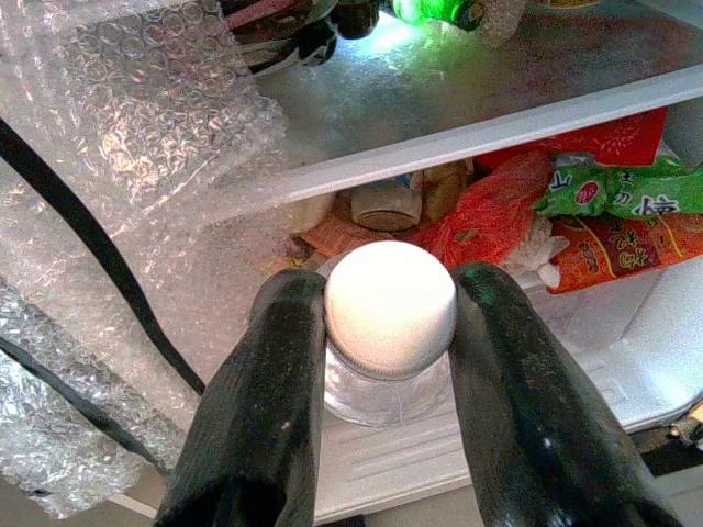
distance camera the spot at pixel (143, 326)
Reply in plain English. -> The depth is 0.275m.
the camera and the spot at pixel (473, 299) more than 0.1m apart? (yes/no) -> no
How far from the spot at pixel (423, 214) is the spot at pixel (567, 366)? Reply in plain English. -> roughly 0.454m
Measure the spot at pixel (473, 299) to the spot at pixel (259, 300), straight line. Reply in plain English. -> I get 0.042m.
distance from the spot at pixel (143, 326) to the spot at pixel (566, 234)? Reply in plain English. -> Somewhere around 0.436m.
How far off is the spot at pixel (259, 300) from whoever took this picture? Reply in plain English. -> 0.089m from the camera.
